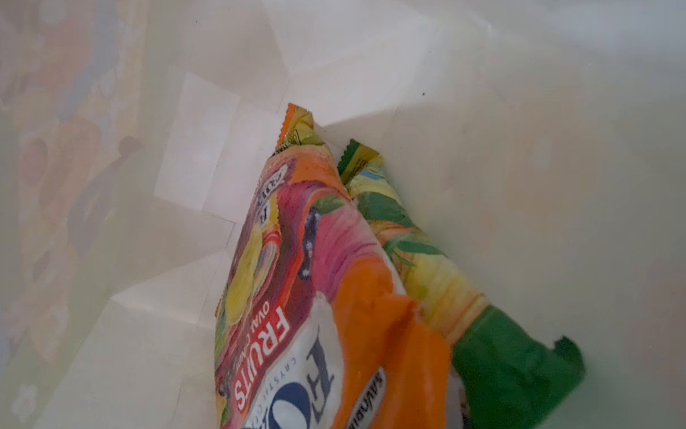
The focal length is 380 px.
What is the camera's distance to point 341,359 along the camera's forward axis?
0.08 metres

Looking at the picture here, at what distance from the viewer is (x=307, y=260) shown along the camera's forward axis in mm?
118

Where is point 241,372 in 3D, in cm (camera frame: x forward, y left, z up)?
(13.4, 3.7, -5.4)

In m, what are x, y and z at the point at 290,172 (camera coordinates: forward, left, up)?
(0.164, 0.023, 0.016)

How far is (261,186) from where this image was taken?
19.0 centimetres

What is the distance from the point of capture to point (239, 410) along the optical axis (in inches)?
5.06

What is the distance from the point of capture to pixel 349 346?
8.3 cm

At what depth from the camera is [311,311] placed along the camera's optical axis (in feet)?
0.34

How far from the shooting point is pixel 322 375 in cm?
8.9

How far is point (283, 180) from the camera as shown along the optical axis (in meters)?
0.16

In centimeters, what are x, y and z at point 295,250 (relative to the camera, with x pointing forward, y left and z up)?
(12.7, 1.6, -1.2)

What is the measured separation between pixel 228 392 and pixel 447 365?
0.356 ft

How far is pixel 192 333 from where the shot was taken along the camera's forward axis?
232 mm
